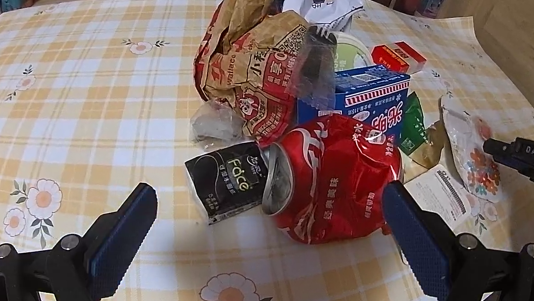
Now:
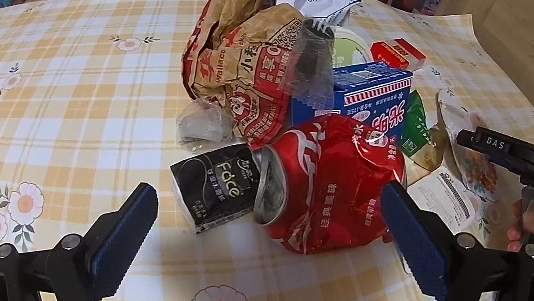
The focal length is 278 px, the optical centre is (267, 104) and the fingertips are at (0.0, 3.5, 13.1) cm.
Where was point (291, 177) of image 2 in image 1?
[297, 171]
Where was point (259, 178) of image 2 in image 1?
[267, 173]
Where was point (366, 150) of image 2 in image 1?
[365, 147]
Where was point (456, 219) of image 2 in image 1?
[452, 214]
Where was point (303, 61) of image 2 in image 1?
[307, 66]
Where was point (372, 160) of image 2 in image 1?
[371, 156]
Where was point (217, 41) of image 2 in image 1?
[227, 46]
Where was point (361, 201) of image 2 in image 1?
[361, 194]
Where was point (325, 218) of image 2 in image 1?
[328, 210]
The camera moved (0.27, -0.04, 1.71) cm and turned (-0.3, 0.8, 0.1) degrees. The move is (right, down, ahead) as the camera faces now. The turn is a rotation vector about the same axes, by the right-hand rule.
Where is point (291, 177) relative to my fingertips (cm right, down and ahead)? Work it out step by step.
In image 1: (297, 171)
Lens distortion: small
Without the rotation = (297, 171) rotated by (0.3, -0.8, -0.1) degrees = (293, 169)
Shift in y = 169 - 177 = -8 px, too small to triangulate
Depth by eye ≈ 14.5 cm
Right of the camera = (x - centre x) · depth / focal length = (291 - 267) · 14.5 / 278 = 1.3 cm
Down from the camera = (y - centre y) · depth / focal length = (177 - 104) · 14.5 / 278 = 3.8 cm
Offset = (right, down, depth) - fingertips = (1.3, 3.8, 14.5) - (0.0, 3.5, 13.1) = (1.3, 0.3, 1.4) cm
Between the fingers? maybe
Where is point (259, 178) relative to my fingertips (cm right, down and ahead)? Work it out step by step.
In image 1: (267, 173)
Lens distortion: small
Without the rotation = (267, 173) rotated by (0.3, -0.8, -0.1) degrees = (263, 171)
Shift in y = 171 - 178 = -7 px, too small to triangulate
Depth by eye ≈ 19.8 cm
Right of the camera = (x - centre x) · depth / focal length = (259 - 267) · 19.8 / 278 = -0.6 cm
Down from the camera = (y - centre y) · depth / focal length = (178 - 104) · 19.8 / 278 = 5.3 cm
Offset = (right, down, depth) - fingertips = (-0.6, 5.3, 19.8) - (0.0, 3.5, 13.1) = (-0.6, 1.8, 6.7) cm
Between the fingers? no
